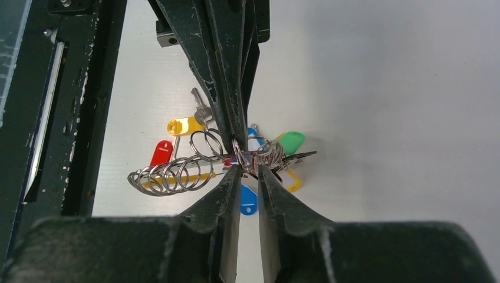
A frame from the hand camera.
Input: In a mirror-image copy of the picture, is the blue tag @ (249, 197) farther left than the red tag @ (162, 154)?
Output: Yes
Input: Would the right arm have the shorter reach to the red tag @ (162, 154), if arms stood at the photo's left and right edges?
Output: No
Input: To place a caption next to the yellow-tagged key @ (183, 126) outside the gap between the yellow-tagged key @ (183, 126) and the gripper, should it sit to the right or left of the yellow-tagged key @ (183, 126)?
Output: Left
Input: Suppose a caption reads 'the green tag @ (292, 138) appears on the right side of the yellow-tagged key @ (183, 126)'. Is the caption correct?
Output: Yes
